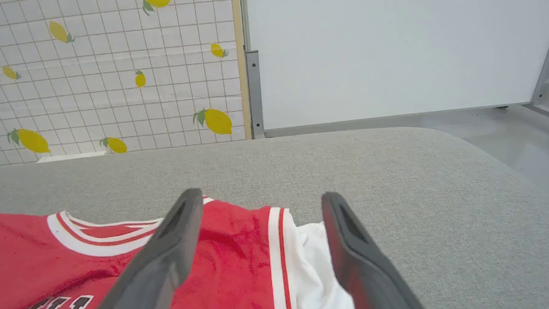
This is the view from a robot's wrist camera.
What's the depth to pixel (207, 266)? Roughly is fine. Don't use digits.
Twenty-two centimetres.
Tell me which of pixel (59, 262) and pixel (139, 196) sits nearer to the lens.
Pixel (59, 262).
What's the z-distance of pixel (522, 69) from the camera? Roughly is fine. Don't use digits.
One hundred eighteen centimetres.
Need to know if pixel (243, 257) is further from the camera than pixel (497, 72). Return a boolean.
False
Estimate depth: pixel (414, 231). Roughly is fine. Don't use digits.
Twenty-eight centimetres.
